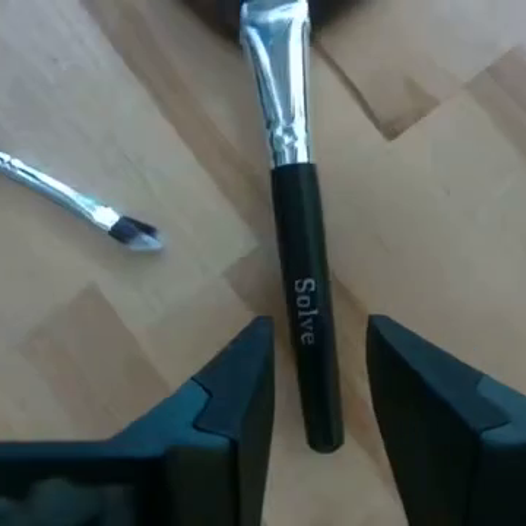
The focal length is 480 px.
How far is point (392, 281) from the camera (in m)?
0.121
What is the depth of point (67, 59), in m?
0.132
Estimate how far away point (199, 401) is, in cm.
6.7
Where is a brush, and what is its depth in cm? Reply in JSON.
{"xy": [132, 233], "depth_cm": 12.4}
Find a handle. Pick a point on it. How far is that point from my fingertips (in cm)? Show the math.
Where the fingertips would meet: at (329, 338), depth ≈ 10.9 cm
Handle: at (297, 202), depth ≈ 11.2 cm
Forward = object depth - fingertip depth = 11.2 - 10.9 = 0.3 cm
Right of the fingertips ≈ -0.7 cm
Down from the fingertips ≈ -3.2 cm
Total distance = √(forward² + right² + down²) = √(0.3² + (-0.7)² + (-3.2)²) = 3.3 cm
